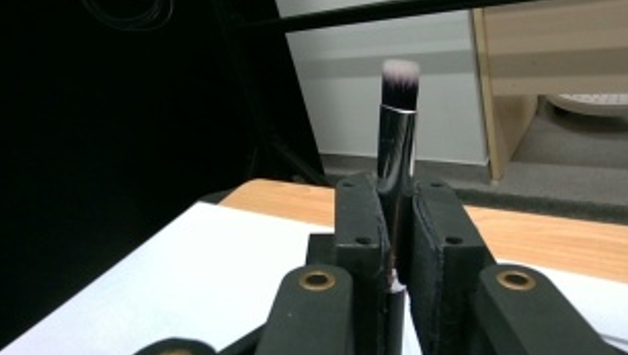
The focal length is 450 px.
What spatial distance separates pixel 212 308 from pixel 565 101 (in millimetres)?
1642

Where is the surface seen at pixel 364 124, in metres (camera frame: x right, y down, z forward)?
(0.195, -0.203, 1.697)

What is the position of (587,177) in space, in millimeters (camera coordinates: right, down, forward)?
(892, 0, 1378)

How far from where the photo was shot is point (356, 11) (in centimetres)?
114.6

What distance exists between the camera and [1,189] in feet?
3.841

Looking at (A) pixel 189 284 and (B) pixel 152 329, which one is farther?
(A) pixel 189 284

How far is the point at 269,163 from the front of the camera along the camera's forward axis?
1689 mm

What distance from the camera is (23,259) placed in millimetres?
1226

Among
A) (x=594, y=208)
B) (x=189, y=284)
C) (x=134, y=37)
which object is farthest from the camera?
(x=134, y=37)

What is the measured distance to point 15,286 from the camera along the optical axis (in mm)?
1219

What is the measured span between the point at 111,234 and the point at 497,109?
4.217ft

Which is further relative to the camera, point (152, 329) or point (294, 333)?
point (152, 329)

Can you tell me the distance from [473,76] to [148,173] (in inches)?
42.31

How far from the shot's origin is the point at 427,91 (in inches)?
57.94

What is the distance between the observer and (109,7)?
1.344 m

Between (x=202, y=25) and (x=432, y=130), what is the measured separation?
85.9 centimetres

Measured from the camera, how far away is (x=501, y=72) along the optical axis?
1.326 meters

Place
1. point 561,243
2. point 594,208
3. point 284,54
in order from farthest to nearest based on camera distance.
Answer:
point 284,54 > point 594,208 > point 561,243

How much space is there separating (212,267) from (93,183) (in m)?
1.010

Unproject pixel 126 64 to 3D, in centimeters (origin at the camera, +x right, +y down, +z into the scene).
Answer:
(-56.1, -34.0, 139.3)

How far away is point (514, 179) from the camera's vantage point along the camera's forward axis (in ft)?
4.874

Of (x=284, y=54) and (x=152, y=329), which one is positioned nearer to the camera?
(x=152, y=329)

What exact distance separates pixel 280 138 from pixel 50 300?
87.0 cm
